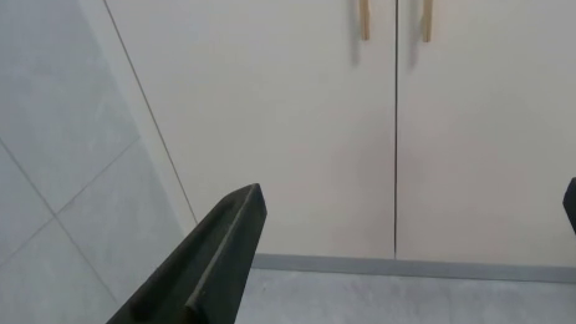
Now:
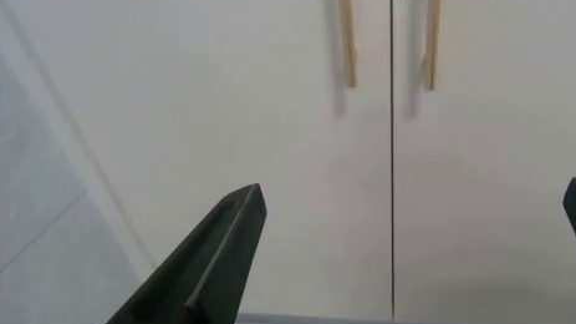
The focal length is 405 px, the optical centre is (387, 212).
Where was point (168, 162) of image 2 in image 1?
[211, 108]
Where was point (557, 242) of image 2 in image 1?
[532, 178]
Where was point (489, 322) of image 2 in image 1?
[477, 257]
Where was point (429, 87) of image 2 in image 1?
[427, 40]
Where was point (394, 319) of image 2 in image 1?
[397, 256]
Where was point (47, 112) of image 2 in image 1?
[116, 64]
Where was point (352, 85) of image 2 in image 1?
[365, 38]
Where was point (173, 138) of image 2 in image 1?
[217, 86]
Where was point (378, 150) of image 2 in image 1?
[385, 95]
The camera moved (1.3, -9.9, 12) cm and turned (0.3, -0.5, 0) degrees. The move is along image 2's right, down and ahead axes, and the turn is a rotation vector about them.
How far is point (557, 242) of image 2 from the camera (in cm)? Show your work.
Same point in image 1: (532, 178)
Lens distortion: small
With the camera's turn undone = (532, 178) rotated by (-0.3, 0.5, 0) degrees = (536, 180)
Disparity in y = 180 − 242 = -62 px
Pixels from centre = 180 − 212 = -32 px
Depth = (focal length × move down − pixels from centre × move ahead) / disparity = (405 × (-9.9) − (-32) × 12) / (-62) = (-4009.5 − (-384)) / (-62) = -3625.5 / (-62) = 58.5 cm
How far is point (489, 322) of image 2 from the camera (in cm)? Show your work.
Same point in image 1: (477, 257)
Lens distortion: small
With the camera's turn undone = (477, 257) rotated by (-0.3, 0.5, 0) degrees = (481, 259)
Disparity in y = 259 − 322 = -63 px
Pixels from centre = 259 − 212 = 47 px
Depth = (focal length × move down − pixels from centre × move ahead) / disparity = (405 × (-9.9) − 47 × 12) / (-63) = (-4009.5 − 564) / (-63) = -4573.5 / (-63) = 72.6 cm
